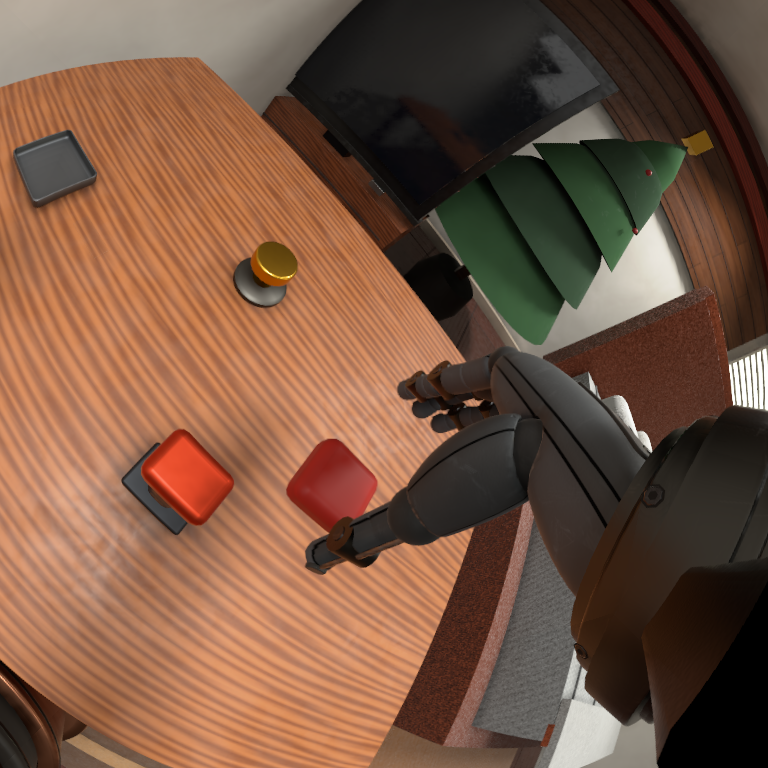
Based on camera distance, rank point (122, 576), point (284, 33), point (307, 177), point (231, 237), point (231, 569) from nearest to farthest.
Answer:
point (122, 576) → point (231, 569) → point (231, 237) → point (307, 177) → point (284, 33)

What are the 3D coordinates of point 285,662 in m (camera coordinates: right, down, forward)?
(-0.120, 0.340, 0.304)

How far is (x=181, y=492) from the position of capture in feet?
0.566

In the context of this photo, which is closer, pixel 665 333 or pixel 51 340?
pixel 51 340

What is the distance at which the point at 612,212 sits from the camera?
1175mm

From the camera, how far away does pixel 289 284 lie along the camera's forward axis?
1.688 ft

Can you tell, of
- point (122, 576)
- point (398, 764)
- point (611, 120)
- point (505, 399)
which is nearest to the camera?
point (505, 399)

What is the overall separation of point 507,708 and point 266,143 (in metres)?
1.836

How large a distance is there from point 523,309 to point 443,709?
1740 mm

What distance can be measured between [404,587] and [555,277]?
143.5cm

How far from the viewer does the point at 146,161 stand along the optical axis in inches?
14.80

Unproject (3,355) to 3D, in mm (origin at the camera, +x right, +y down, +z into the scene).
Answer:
(-409, -31, 196)

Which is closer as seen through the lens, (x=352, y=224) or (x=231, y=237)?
(x=231, y=237)

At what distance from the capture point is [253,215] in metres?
0.505

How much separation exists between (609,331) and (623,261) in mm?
770

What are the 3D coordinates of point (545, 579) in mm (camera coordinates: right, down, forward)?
(676, 818, 1144)

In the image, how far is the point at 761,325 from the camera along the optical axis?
1.602 metres

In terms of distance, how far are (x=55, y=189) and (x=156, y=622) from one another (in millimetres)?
569

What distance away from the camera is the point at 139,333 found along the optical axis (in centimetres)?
32.8

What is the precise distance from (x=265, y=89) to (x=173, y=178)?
1217mm

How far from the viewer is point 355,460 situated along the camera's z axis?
0.626 feet

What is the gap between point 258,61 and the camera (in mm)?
853

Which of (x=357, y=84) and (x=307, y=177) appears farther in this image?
(x=357, y=84)
